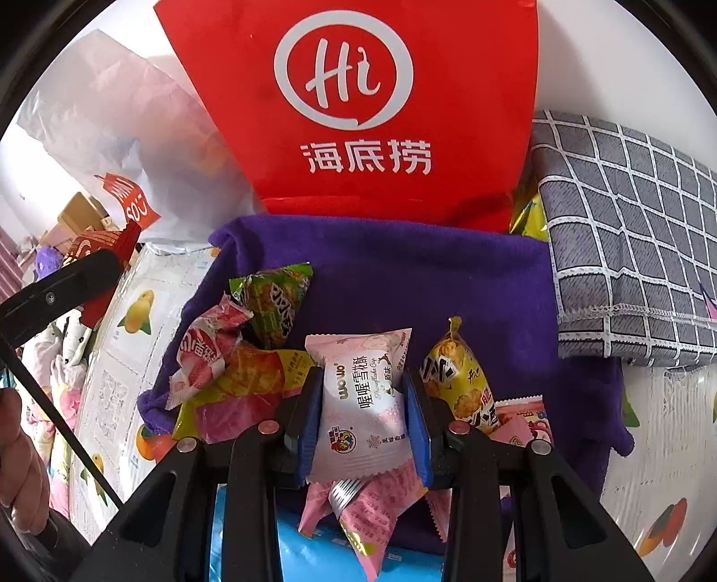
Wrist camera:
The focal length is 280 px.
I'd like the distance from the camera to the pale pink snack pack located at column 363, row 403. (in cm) About 10.1cm from the camera.
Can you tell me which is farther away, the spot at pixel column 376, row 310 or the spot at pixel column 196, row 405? The spot at pixel column 376, row 310 is further.
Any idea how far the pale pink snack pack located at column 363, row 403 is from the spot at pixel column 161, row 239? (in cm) roughly 31.8cm
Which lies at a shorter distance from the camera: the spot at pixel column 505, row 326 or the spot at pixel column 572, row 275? Should be the spot at pixel column 572, row 275.
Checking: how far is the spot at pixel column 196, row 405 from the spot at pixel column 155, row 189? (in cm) I get 20.4cm.
